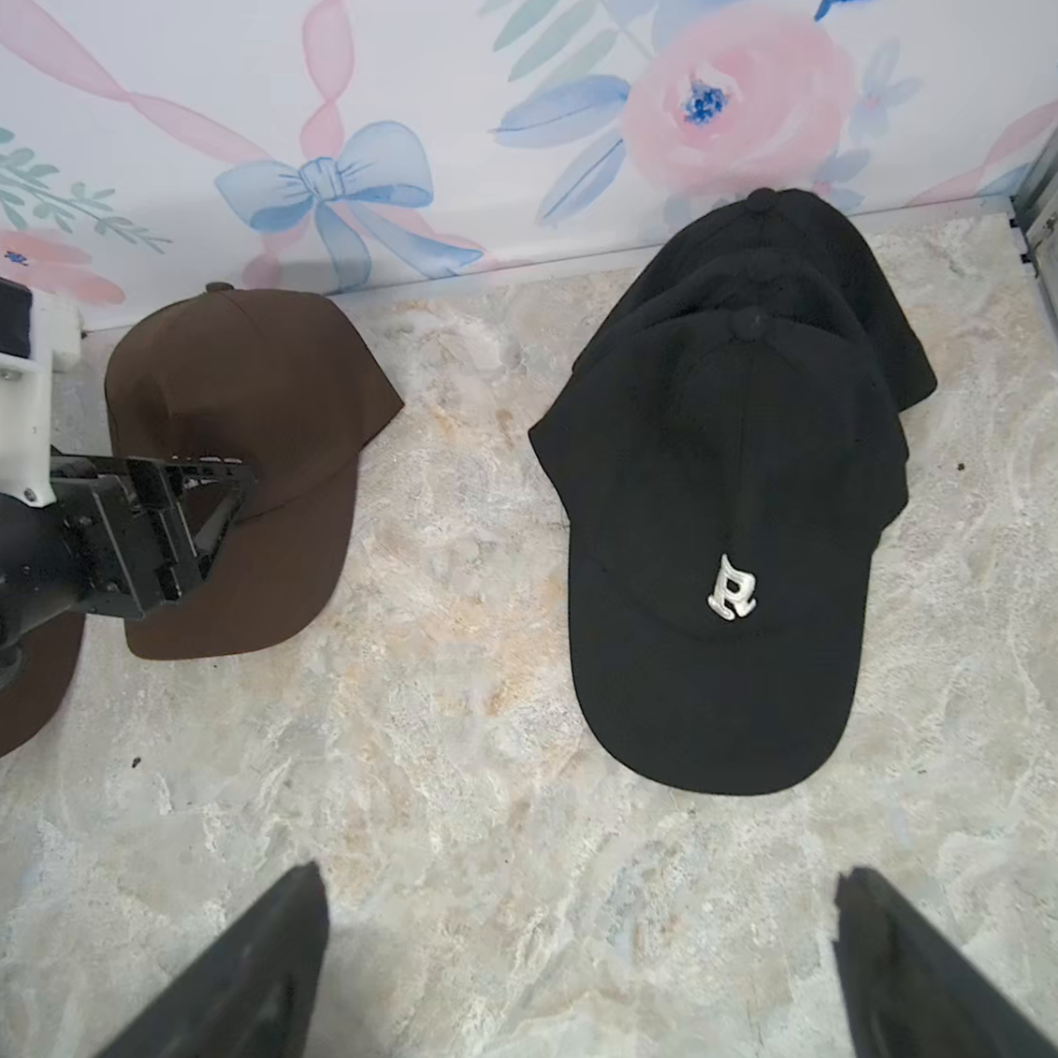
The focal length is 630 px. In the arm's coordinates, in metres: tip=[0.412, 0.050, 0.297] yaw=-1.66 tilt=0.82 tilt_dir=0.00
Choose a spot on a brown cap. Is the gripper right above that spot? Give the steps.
Brown cap: at (247, 375)
Where the gripper would land: (638, 823)
Error right in the image ≈ -0.225 m
Error up in the image ≈ 0.230 m
Image right, in the arm's axes = (cos(yaw), sin(yaw)) = (cos(-1.66), sin(-1.66)) = (-0.089, -0.996)
Image up, in the arm's axes = (-sin(yaw), cos(yaw)) = (0.996, -0.089)
Move = error right × image right + error up × image up = -0.225 × (-0.089, -0.996) + 0.230 × (0.996, -0.089) = (0.249, 0.204) m
Goal = tip + move = (0.412, 0.050) + (0.249, 0.204) = (0.661, 0.254) m
Length of the move = √(0.249² + 0.204²) = 0.322 m
Lined up (within 0.02 m)? 0.322 ≥ 0.02, so no
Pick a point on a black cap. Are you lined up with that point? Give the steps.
Black cap: at (720, 438)
Where the gripper would land: (638, 823)
Error right in the image ≈ 0.044 m
Error up in the image ≈ 0.161 m
Image right, in the arm's axes = (cos(yaw), sin(yaw)) = (cos(-1.66), sin(-1.66)) = (-0.089, -0.996)
Image up, in the arm's axes = (-sin(yaw), cos(yaw)) = (0.996, -0.089)
Move = error right × image right + error up × image up = 0.044 × (-0.089, -0.996) + 0.161 × (0.996, -0.089) = (0.156, -0.058) m
Goal = tip + move = (0.412, 0.050) + (0.156, -0.058) = (0.568, -0.008) m
Length of the move = √(0.156² + (-0.058)²) = 0.166 m
Lined up (within 0.02 m)? 0.166 ≥ 0.02, so no
